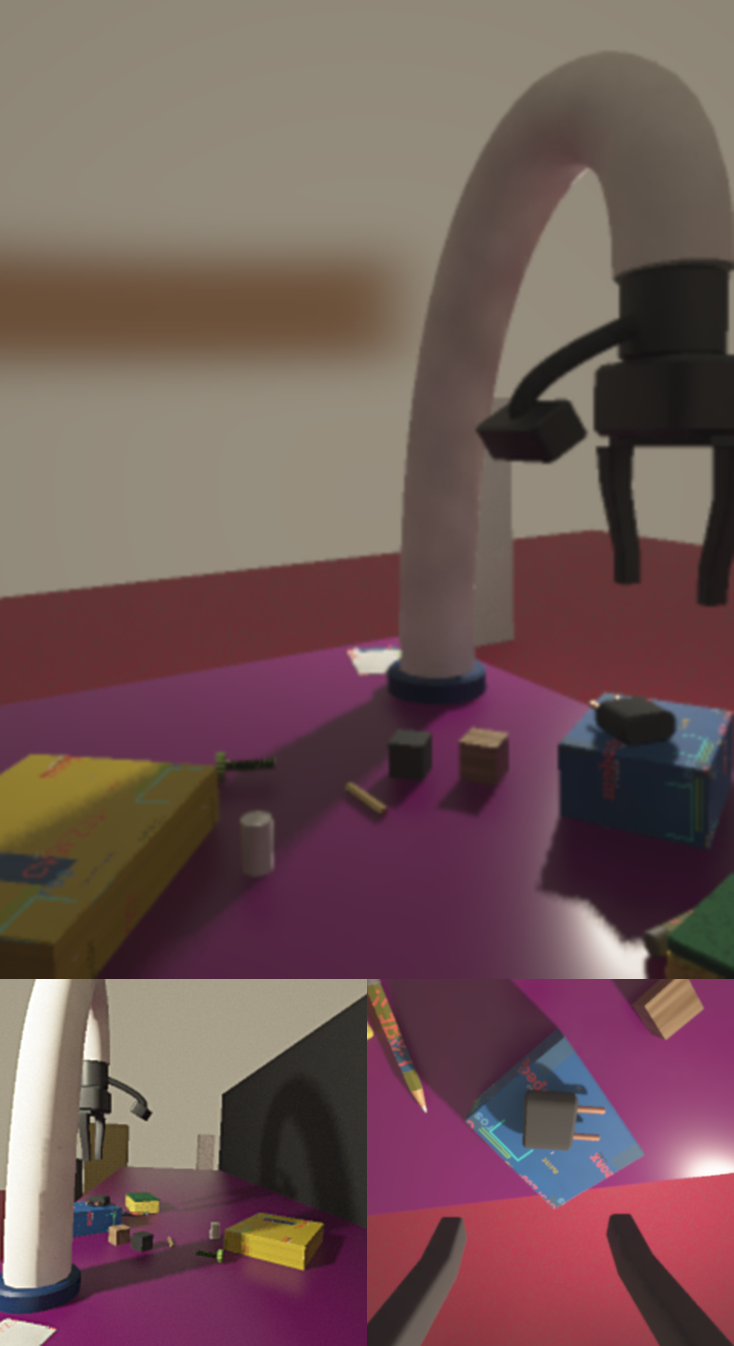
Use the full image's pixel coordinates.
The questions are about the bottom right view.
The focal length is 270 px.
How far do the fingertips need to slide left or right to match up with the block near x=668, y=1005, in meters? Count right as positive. +0.082
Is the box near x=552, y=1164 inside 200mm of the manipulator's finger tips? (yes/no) yes
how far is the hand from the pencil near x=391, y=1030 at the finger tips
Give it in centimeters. 17.2
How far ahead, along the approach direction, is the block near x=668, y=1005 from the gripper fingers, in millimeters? 109
